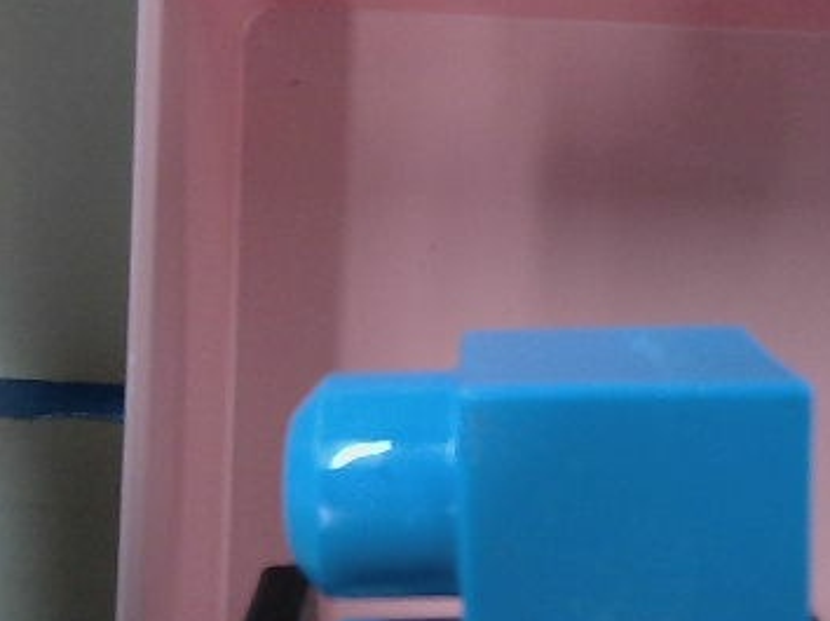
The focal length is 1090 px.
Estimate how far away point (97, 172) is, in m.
0.27
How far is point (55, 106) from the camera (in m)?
0.27
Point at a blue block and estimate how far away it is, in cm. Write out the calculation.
Position in the image: (603, 486)
Endpoints: (298, 554), (807, 554)
Span in pixels = 807 - 298 = 509 px
True span ≈ 5.7 cm
Depth = focal length * true span / span in pixels = 1090 * 5.7 / 509 = 12.2 cm
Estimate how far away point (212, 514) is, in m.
0.25
